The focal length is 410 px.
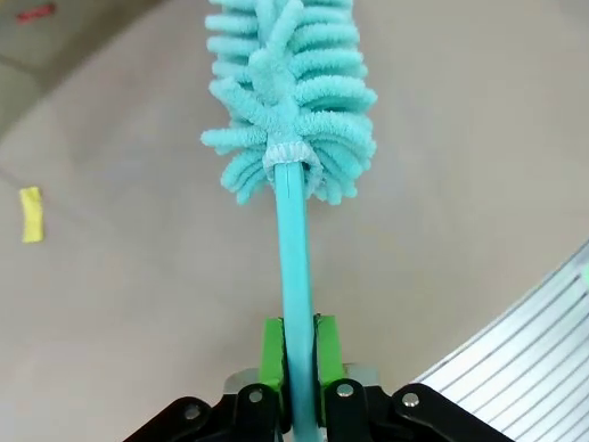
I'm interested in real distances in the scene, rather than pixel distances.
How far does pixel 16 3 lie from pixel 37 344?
1.223ft

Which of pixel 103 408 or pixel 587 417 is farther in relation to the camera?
pixel 587 417

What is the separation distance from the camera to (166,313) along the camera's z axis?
337 mm

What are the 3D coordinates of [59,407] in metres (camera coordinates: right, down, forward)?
(-0.232, 0.187, 0.338)

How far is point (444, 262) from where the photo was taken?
13.15 inches

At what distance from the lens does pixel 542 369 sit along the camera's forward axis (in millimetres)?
474

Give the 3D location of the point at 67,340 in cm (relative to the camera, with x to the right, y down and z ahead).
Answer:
(-21.2, 11.2, 33.8)

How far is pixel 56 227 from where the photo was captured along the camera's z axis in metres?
0.338

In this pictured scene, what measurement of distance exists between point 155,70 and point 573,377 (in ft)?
2.142

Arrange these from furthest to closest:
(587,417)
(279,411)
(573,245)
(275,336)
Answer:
(587,417) > (573,245) > (275,336) > (279,411)

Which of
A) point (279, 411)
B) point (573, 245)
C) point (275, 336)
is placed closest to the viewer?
point (279, 411)

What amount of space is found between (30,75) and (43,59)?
2.2 cm

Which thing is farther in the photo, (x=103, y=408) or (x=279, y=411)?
(x=103, y=408)

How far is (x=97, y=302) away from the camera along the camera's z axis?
338 mm

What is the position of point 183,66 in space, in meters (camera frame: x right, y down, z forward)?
(-0.096, -0.136, 0.337)

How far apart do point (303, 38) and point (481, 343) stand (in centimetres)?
47.0

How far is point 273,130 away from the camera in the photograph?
128 mm

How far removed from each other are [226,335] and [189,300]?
0.043 meters

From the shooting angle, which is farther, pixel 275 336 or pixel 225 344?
pixel 225 344

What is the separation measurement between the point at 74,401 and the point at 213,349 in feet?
0.524

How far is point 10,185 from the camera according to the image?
1.114ft

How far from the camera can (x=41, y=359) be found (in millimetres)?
338

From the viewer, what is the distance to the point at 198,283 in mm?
336
